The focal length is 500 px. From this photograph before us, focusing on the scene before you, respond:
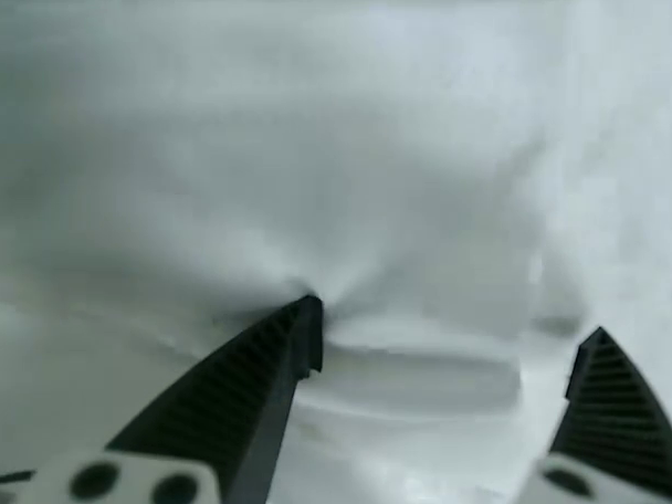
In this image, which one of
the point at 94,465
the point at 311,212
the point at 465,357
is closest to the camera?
the point at 94,465

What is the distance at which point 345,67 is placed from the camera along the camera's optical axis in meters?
0.084

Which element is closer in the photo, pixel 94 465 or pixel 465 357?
pixel 94 465

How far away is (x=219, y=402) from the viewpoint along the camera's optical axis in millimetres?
95

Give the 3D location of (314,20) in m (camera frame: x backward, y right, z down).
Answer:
(-0.080, -0.003, -0.037)

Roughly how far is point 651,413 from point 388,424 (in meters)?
0.070

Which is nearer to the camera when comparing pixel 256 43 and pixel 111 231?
pixel 256 43

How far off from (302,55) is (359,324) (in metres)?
0.062

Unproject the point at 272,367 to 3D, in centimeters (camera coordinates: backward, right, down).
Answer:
(-10.4, -1.3, 2.4)

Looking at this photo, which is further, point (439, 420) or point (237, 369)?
point (439, 420)

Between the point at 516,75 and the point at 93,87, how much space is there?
0.072 metres

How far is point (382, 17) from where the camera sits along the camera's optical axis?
0.258 feet

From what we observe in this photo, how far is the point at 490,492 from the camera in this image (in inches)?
6.33

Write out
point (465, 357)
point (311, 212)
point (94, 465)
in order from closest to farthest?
point (94, 465) < point (311, 212) < point (465, 357)

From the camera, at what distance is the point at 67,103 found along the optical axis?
0.293 ft

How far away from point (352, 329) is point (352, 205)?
34 millimetres

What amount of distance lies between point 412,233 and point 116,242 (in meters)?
0.063

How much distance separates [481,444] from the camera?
14.6 centimetres

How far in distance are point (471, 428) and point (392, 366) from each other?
35 mm

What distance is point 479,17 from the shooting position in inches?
3.07

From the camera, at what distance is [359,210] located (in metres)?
0.100

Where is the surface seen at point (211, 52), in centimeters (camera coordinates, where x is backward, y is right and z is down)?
(-8.3, -2.1, -3.3)

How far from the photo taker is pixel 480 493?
0.530ft
